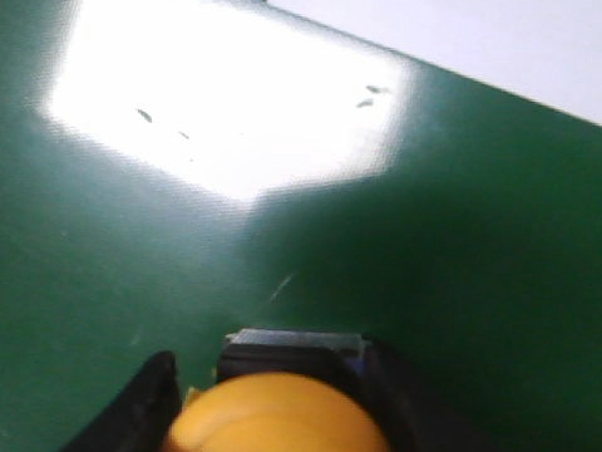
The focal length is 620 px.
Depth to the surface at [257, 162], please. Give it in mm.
163 mm
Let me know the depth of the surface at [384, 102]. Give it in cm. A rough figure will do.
16 cm
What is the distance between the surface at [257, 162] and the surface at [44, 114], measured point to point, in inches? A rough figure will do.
2 in
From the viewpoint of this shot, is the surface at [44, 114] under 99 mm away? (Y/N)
N
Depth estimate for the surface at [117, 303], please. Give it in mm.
164 mm
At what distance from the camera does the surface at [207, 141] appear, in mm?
163 mm
